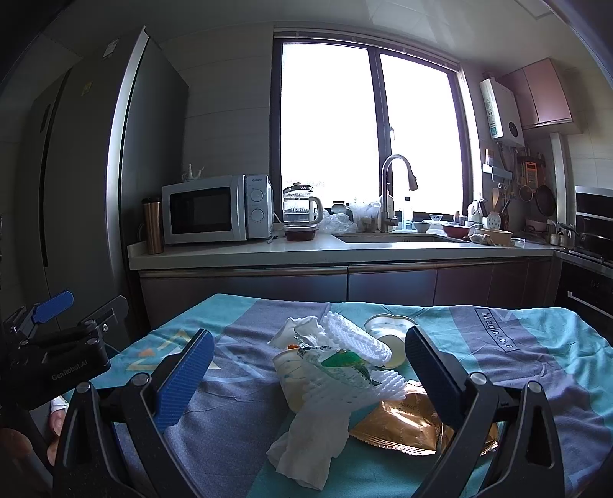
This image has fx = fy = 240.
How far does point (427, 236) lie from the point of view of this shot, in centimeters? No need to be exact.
about 118 centimeters
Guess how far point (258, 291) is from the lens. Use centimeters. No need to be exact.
about 71 centimeters
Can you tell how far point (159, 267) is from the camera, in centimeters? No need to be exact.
about 67 centimeters
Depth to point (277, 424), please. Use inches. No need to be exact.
about 8 inches
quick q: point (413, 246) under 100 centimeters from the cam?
yes
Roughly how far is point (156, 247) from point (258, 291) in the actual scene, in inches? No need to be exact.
about 16 inches
